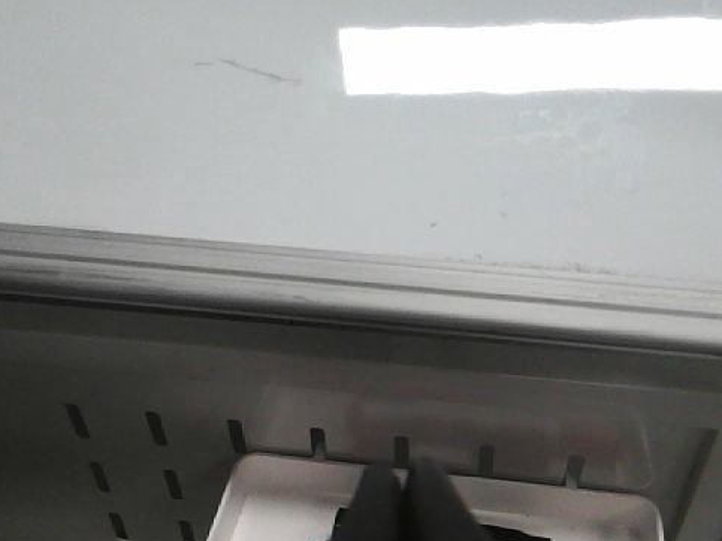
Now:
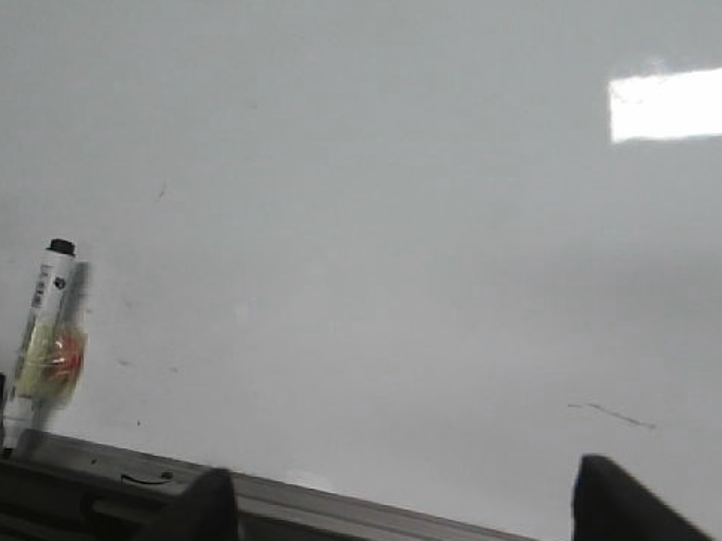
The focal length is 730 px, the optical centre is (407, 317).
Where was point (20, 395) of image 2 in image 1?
out of view
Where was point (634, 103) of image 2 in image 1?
out of view
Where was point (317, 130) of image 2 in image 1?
out of view
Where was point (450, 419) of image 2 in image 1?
[48, 91]
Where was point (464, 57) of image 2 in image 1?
out of view
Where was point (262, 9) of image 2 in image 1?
out of view
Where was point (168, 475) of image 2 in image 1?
out of view
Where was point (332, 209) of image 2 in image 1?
out of view
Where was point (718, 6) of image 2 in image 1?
out of view
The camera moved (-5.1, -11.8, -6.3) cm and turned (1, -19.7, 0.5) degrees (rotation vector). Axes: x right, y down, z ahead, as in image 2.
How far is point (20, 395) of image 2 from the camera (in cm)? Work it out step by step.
In image 1: out of view, so can't triangulate
Estimated depth ≈ 42.7 cm
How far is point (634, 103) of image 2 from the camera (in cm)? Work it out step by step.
In image 1: out of view, so can't triangulate
Estimated depth ≈ 32.6 cm
